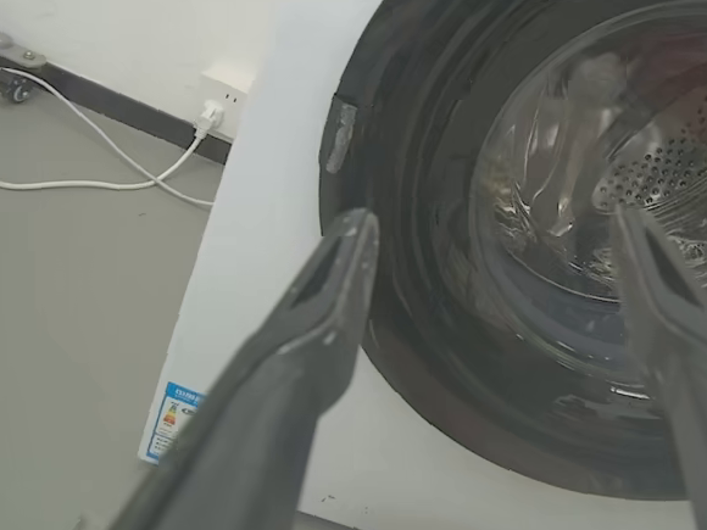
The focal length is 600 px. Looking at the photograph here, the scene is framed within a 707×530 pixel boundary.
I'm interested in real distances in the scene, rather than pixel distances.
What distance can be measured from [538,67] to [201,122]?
88.3cm

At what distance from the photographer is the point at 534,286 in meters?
0.494

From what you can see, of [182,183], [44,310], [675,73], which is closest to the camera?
[675,73]

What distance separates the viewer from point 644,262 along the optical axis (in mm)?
82

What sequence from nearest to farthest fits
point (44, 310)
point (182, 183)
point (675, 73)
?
point (675, 73)
point (44, 310)
point (182, 183)

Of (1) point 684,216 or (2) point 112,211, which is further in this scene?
(2) point 112,211

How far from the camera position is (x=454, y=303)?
467 mm

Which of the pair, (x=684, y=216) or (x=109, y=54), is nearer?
(x=684, y=216)

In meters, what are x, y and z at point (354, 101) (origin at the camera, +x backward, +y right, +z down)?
(-0.378, 0.000, -0.102)

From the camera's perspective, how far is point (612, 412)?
1.593 ft

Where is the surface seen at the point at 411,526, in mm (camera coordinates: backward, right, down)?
(-665, 63, 274)

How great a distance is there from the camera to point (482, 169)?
0.428 m

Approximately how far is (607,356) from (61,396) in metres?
0.585

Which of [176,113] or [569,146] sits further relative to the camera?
[176,113]

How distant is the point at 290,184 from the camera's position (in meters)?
0.458

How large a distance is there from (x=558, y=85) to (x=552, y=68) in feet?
0.073

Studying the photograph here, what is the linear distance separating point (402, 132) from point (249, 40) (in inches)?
29.37

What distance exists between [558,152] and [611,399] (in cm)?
21.3

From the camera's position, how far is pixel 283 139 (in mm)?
439

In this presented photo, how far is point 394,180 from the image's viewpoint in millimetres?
407

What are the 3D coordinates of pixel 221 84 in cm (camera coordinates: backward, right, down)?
(-110.6, -22.8, -31.8)

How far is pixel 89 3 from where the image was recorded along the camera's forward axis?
108.4 centimetres

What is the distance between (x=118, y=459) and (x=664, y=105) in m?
0.639
